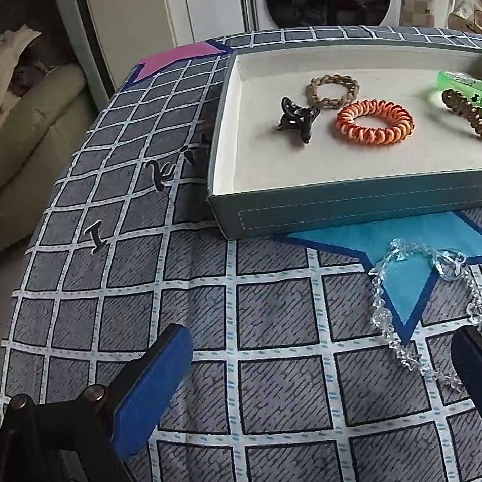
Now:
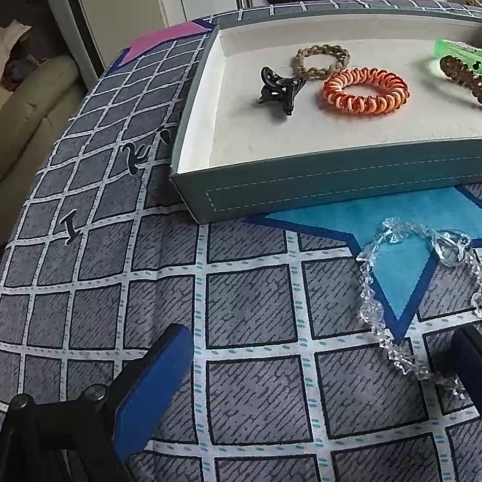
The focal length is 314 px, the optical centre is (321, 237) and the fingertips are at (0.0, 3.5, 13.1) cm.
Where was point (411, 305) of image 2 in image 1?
[416, 313]
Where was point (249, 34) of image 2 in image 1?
[264, 61]
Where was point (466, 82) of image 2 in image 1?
[465, 114]
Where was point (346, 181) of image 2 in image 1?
[359, 206]
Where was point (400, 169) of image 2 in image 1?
[406, 196]
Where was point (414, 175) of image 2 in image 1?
[418, 201]
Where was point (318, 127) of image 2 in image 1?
[332, 155]
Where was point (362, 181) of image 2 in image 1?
[373, 206]
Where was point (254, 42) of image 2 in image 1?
[269, 69]
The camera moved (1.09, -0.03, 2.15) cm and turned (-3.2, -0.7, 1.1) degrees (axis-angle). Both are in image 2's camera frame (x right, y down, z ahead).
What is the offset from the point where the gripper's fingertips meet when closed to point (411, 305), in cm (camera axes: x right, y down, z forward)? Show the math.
Match in image 1: (416, 313)
Lens distortion: too large to triangulate
Estimated depth ≈ 12.2 cm
Right of the camera ≈ 3.7 cm
Down from the camera ≈ 2.8 cm
Offset = (right, down, depth) − fingertips = (3.7, 2.8, 12.2) − (0.0, 3.5, 13.1) = (3.7, -0.7, -0.9) cm
Would closing now pinch that exact spot? maybe
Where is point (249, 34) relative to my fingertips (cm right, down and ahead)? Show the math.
Match in image 1: (264, 61)
Lens distortion: too large to triangulate
Estimated depth ≈ 24.5 cm
Right of the camera ≈ -6.8 cm
Down from the camera ≈ -19.2 cm
Offset = (right, down, depth) − fingertips = (-6.8, -19.2, 24.5) − (0.0, 3.5, 13.1) = (-6.8, -22.7, 11.4) cm
Would closing now pinch that exact spot? no
